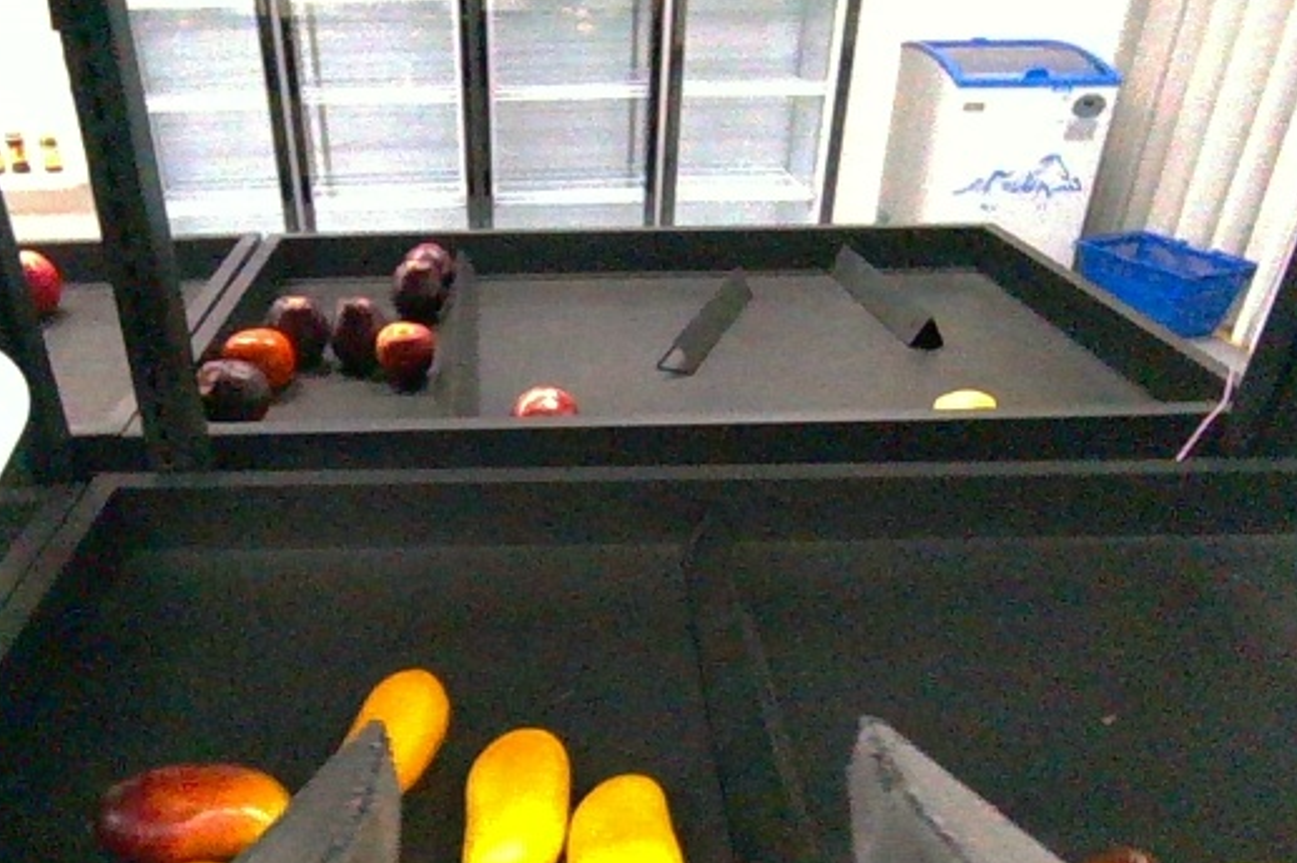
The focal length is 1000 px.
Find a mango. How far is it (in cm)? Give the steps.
Pixel: (518, 781)
Edges: (468, 808), (568, 815)
Span in pixels = √((568 − 468)² + (815 − 808)²) = 100 px
True span ≈ 6.0 cm
Depth = focal length × true span ÷ span in pixels = 1000 × 6.0 ÷ 100 = 60.0 cm
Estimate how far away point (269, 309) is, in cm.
142.5
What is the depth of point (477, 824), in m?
0.591
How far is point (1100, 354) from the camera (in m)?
1.243
